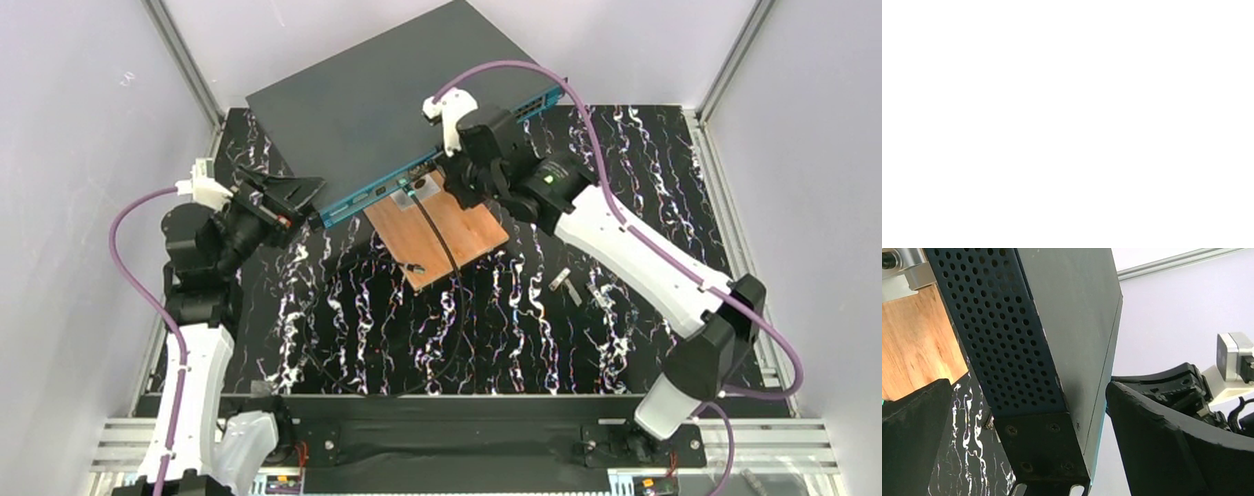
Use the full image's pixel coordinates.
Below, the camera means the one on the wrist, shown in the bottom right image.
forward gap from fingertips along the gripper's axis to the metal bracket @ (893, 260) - 25 cm
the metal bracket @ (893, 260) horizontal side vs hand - Left
